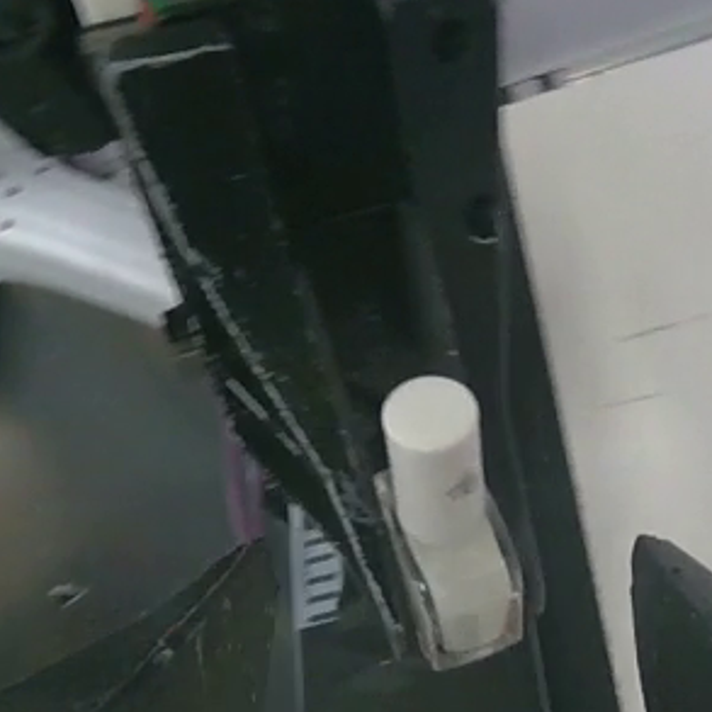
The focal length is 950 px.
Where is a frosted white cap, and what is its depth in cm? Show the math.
Position in the image: (428, 414)
Opposite edges: (427, 377), (440, 541)
Apparent size = √((440 - 427)² + (541 - 377)²) = 165 px
Actual size ≈ 3.0 cm
Distance = focal length · actual size / apparent size = 950 · 3.0 / 165 = 17.3 cm
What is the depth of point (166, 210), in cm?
16.9
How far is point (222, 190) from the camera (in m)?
0.170
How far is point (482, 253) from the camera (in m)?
0.189
